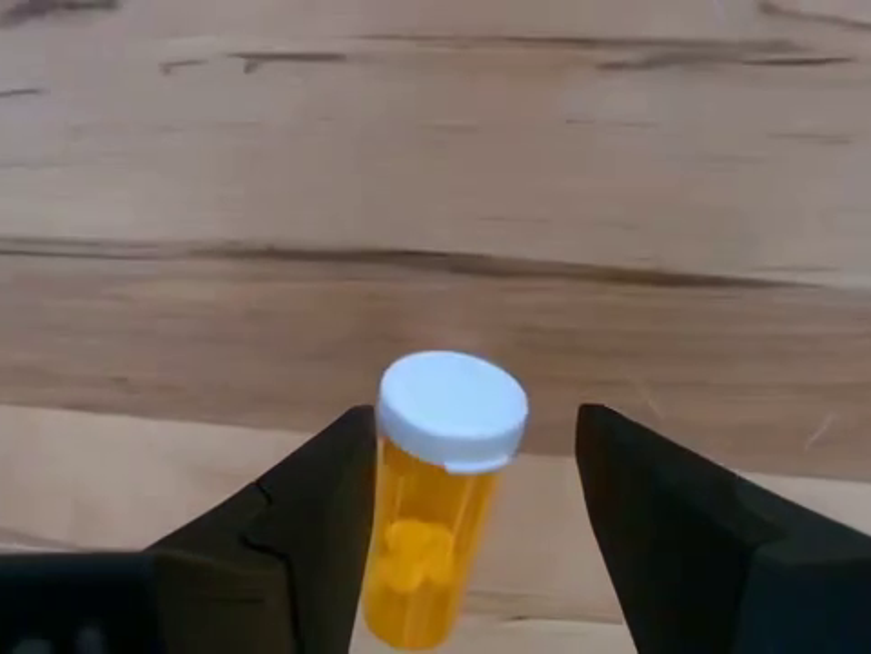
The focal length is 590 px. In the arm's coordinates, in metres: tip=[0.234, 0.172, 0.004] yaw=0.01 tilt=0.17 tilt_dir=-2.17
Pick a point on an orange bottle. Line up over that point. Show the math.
Orange bottle: pixel (452, 402)
Where the gripper would land: (489, 381)
Error right in the image: about -0.007 m
Error up in the image: about 0.005 m, ignoring height (the point only appears below the landing spot because of the viewpoint)
Image right, in the arm's axes = (cos(yaw), sin(yaw)) = (cos(0.01), sin(0.01)) = (1.000, 0.010)
Image up, in the arm's axes = (-sin(yaw), cos(yaw)) = (-0.010, 1.000)
Move = error right * image right + error up * image up = -0.007 * (1.000, 0.010) + 0.005 * (-0.010, 1.000) = (-0.007, 0.005) m
Goal = tip + move = (0.234, 0.172) + (-0.007, 0.005) = (0.227, 0.177) m
Distance to move = sqrt((-0.007)^2 + 0.005^2) = 0.009 m
Lined up before the move (within 0.02 m)? 0.009 < 0.02, so yes
